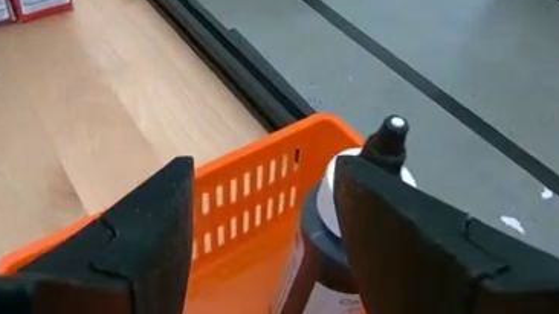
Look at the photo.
* **Euclidean distance to the orange tray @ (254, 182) from fingertips (millimeters):** 108
